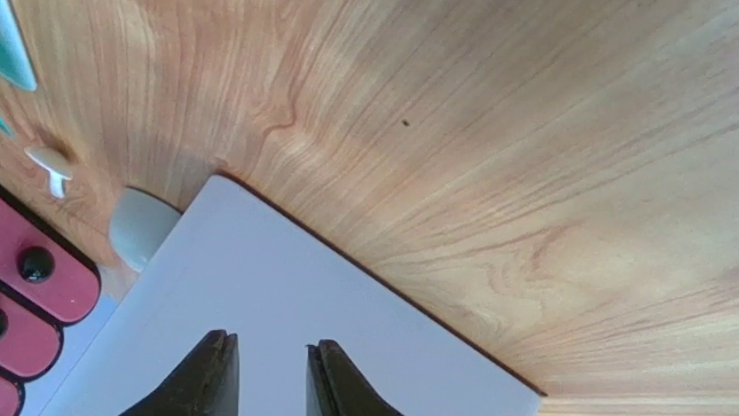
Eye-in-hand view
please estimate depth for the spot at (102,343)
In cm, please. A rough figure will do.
I'd estimate 22 cm.
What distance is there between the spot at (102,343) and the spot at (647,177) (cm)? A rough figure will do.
Straight line: 16 cm.
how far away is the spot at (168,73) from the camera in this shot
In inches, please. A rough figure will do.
It's about 8 in away.
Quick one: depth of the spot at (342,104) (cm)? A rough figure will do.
16 cm from the camera.
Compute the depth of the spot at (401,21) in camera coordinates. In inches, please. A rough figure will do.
About 5 in from the camera.
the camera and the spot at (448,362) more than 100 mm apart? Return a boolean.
true
